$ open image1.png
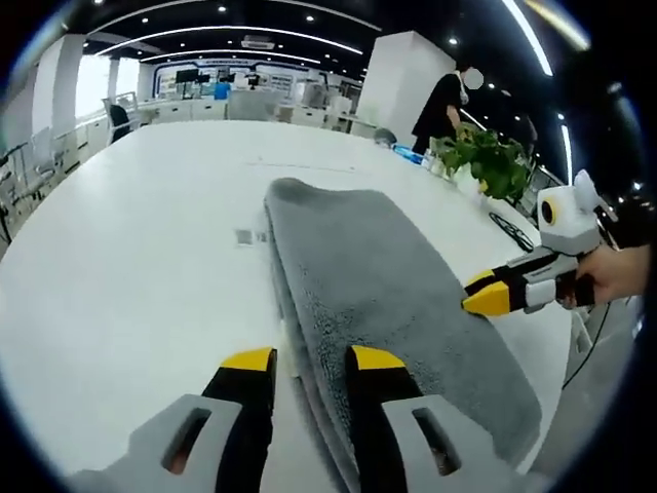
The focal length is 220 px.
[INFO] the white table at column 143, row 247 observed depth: 15.6 centimetres
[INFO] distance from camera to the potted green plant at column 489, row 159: 51.1 centimetres
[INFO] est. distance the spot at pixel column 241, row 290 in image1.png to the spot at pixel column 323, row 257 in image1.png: 6.8 centimetres
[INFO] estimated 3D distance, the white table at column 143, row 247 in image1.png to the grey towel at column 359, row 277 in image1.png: 19.9 centimetres
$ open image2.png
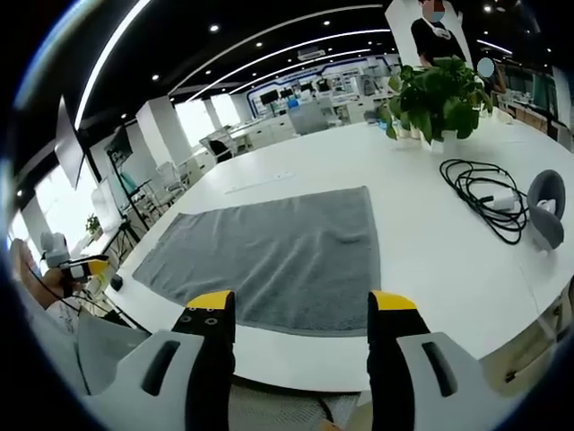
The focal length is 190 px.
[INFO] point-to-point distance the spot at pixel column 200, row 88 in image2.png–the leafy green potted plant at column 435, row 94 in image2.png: 642.3 centimetres
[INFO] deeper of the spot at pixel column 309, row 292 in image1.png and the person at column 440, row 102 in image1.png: the person at column 440, row 102 in image1.png
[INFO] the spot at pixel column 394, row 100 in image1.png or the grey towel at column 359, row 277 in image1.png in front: the grey towel at column 359, row 277 in image1.png
